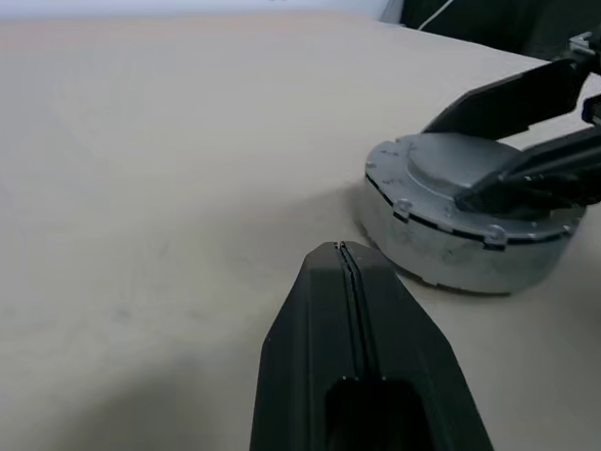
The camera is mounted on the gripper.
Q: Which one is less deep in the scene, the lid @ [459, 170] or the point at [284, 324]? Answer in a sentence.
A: Checking the lid @ [459, 170] against the point at [284, 324], the one with less depth is the point at [284, 324].
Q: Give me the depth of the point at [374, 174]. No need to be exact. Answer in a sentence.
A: The point at [374, 174] lies at roughly 0.18 m from the camera.
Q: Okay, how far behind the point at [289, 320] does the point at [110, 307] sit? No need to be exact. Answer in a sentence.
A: Subtracting the depth of the point at [289, 320] from that of the point at [110, 307] gives 0.08 m.
